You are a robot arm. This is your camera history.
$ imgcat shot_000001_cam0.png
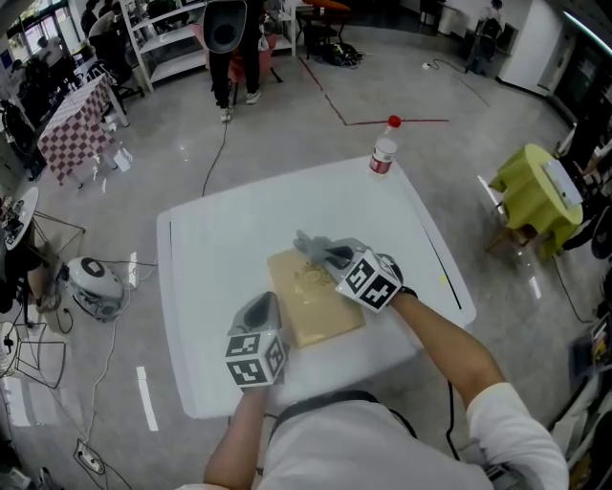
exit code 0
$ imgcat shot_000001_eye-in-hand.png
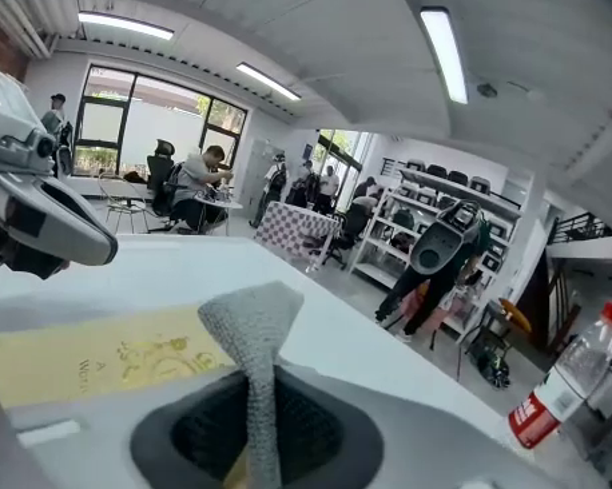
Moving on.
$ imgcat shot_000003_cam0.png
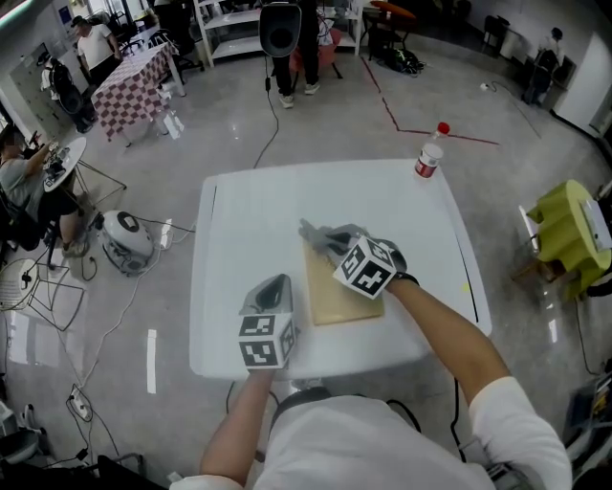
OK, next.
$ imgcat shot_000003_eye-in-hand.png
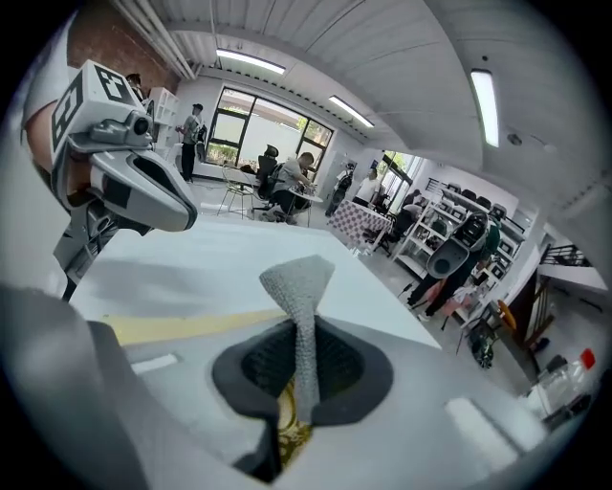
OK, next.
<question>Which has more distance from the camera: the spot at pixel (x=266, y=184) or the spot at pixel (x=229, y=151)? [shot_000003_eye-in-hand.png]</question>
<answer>spot at pixel (x=229, y=151)</answer>
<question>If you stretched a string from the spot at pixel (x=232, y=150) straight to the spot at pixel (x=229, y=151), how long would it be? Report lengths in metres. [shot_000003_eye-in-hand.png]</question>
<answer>0.12</answer>
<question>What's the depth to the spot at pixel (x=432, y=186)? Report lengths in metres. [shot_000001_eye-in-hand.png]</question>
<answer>3.21</answer>
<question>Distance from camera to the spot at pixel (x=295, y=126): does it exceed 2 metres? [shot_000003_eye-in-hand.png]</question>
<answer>Yes</answer>
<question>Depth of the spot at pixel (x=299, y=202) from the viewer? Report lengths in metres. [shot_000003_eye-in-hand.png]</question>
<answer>2.28</answer>
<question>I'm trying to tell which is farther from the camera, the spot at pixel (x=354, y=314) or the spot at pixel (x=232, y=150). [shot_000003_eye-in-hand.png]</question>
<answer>spot at pixel (x=232, y=150)</answer>
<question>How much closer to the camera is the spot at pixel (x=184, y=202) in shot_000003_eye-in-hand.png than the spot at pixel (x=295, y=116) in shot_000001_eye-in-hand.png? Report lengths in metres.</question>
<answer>5.10</answer>
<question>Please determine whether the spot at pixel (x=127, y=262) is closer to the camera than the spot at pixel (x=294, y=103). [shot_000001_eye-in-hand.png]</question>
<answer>Yes</answer>
